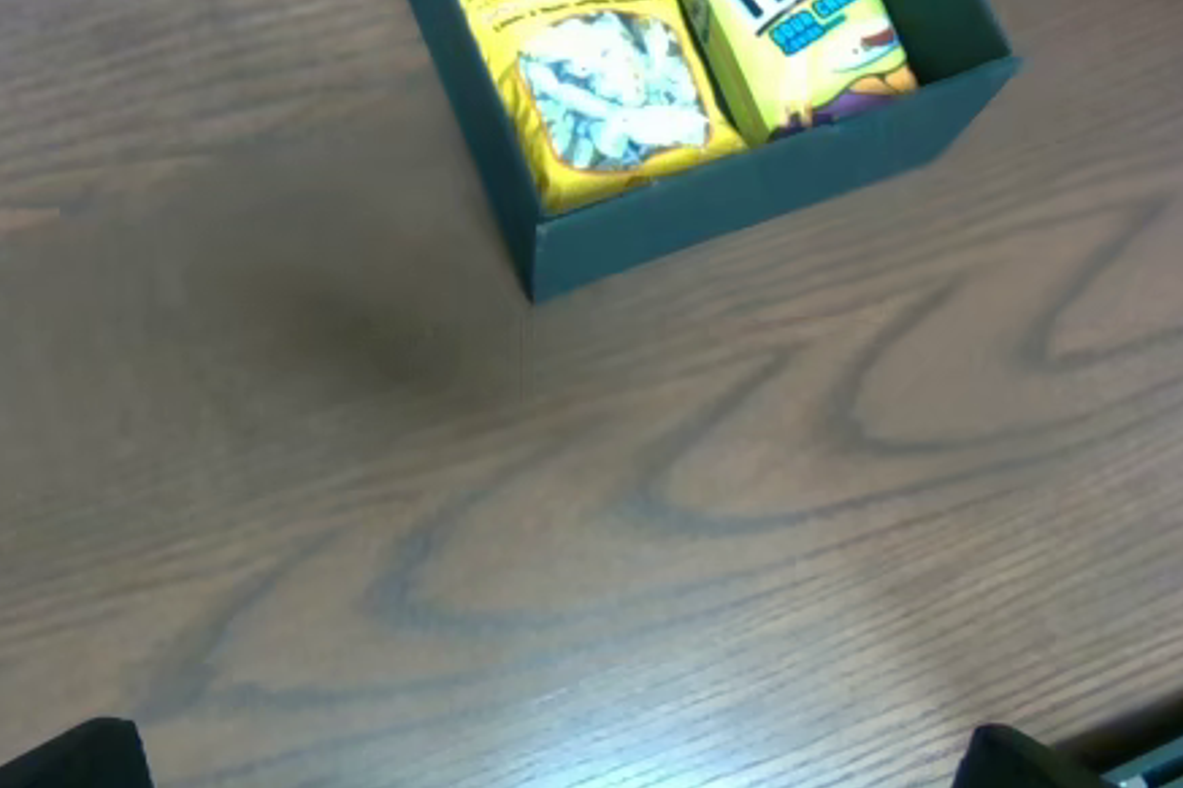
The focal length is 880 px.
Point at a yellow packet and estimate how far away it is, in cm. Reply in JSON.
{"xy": [580, 28], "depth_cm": 37.4}
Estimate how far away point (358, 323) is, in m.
0.386
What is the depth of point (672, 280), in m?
0.393
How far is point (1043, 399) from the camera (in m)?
0.387
